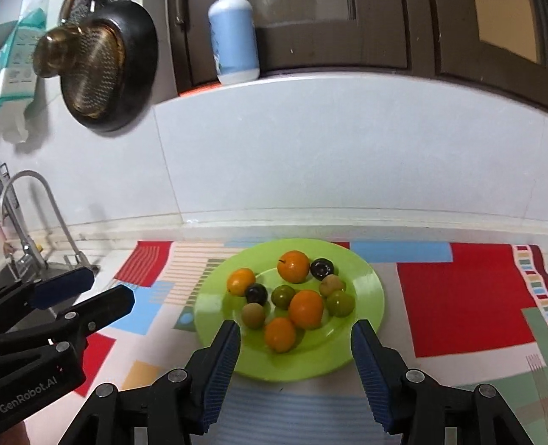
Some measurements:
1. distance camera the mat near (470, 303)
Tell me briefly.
Maybe 24.3 cm.
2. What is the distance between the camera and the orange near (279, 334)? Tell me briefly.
Approximately 22.8 cm.
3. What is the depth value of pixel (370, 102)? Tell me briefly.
Roughly 28.3 cm from the viewpoint.
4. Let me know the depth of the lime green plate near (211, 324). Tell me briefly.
26.6 cm.
